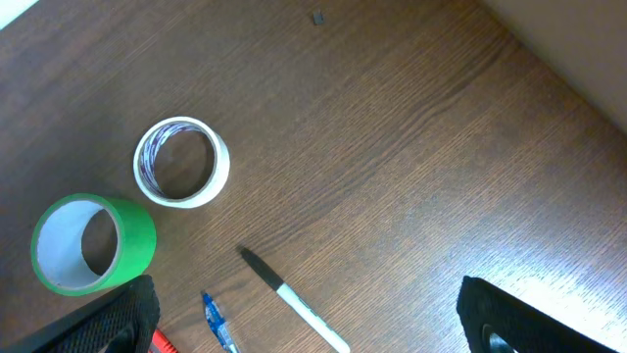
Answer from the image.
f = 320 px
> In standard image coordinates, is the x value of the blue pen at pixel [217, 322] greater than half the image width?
no
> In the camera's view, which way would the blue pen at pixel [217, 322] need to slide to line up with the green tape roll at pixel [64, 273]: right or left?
left
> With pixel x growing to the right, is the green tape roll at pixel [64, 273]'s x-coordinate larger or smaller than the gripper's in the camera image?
smaller
